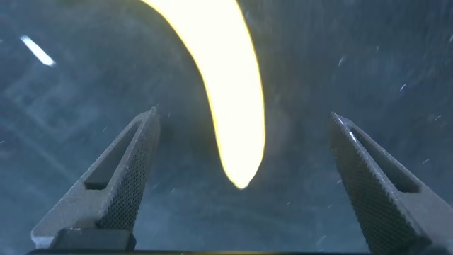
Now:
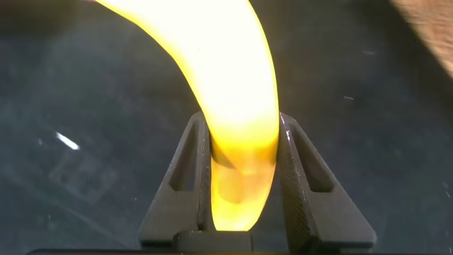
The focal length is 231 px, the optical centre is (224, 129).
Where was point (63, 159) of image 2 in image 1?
[28, 76]
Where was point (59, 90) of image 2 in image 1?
out of view
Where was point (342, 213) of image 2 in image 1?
on the gripper
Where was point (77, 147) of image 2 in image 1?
[51, 64]
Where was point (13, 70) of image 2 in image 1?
out of view
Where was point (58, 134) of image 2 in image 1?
[26, 38]
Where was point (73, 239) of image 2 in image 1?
[29, 175]
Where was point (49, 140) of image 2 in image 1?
[11, 43]
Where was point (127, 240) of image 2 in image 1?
hidden
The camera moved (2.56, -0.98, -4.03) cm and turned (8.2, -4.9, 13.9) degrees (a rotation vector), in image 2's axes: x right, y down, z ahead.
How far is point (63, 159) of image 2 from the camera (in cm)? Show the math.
In image 1: (28, 76)
Lens distortion: small
With the camera's turn undone = (28, 76) rotated by (-8.2, 4.9, -13.9) degrees = (58, 154)
Shift in x = 58 - 63 = -5 px, too small to triangulate
Estimated depth: about 20.9 cm
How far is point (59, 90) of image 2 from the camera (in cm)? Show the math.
In image 1: out of view, so can't triangulate
Estimated depth: about 18.9 cm
